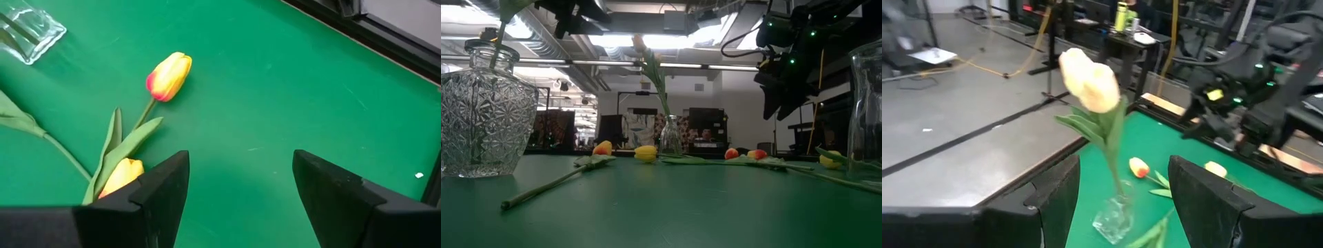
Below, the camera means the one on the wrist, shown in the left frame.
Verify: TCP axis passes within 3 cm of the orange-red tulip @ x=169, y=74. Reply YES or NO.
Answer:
NO
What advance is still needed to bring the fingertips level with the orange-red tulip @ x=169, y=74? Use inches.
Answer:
4.3
